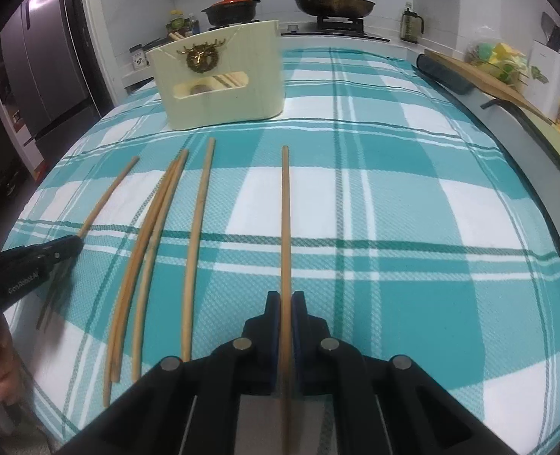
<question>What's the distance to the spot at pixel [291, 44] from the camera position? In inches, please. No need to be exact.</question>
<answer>21 inches.</answer>
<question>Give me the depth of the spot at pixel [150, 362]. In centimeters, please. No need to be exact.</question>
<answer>10 centimeters.</answer>
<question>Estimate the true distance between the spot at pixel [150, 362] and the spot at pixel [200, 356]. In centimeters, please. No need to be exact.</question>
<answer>3 centimeters.</answer>
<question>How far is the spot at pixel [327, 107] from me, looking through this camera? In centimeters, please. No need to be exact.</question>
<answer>27 centimeters.</answer>
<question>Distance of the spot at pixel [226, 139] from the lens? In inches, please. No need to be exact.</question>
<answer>9 inches.</answer>
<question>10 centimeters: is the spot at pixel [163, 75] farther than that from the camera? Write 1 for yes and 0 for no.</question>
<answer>1</answer>
